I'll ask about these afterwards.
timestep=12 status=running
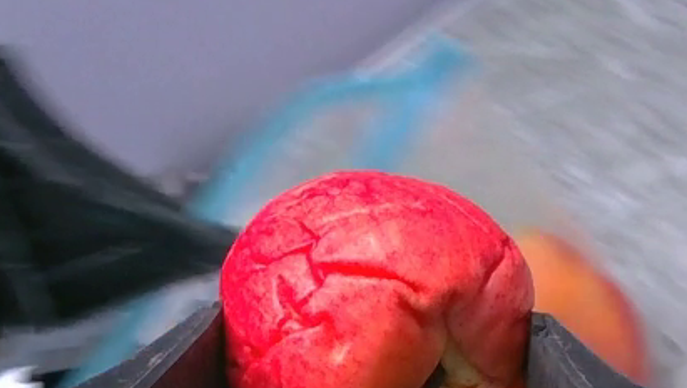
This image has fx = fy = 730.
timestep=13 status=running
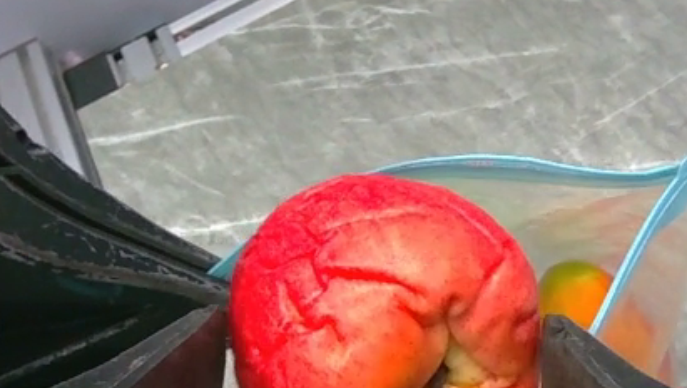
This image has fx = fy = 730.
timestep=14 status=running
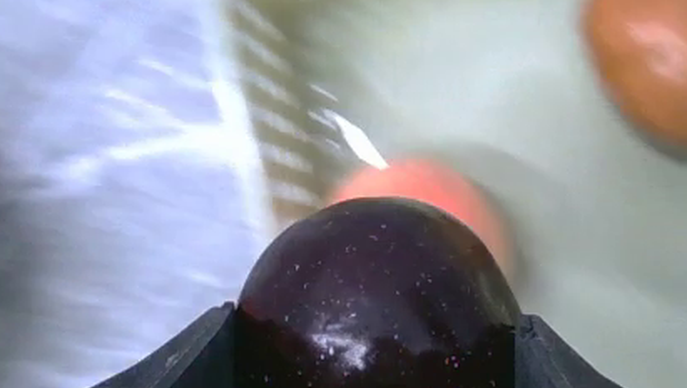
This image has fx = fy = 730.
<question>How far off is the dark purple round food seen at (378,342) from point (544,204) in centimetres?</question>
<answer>21.5 cm</answer>
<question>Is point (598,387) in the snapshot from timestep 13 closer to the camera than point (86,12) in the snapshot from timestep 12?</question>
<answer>Yes</answer>
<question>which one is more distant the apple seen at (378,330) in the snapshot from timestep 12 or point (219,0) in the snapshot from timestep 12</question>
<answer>Point (219,0) in the snapshot from timestep 12</answer>
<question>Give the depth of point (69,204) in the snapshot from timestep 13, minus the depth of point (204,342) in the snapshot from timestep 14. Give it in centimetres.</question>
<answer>5.1 cm</answer>
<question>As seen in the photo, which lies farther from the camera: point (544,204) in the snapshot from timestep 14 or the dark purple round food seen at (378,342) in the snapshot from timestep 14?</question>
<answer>Point (544,204) in the snapshot from timestep 14</answer>
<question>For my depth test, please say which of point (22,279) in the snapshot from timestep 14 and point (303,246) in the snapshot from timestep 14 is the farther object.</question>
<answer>Point (22,279) in the snapshot from timestep 14</answer>
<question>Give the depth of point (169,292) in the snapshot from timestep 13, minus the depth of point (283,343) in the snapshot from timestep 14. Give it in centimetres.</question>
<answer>5.6 cm</answer>
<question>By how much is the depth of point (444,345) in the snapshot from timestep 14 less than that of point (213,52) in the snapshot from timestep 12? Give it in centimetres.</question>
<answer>52.9 cm</answer>
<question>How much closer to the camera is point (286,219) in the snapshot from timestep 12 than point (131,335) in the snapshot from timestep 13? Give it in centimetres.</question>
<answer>5.1 cm</answer>
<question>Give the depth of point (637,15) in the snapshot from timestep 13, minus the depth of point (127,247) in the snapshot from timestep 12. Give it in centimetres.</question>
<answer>18.1 cm</answer>
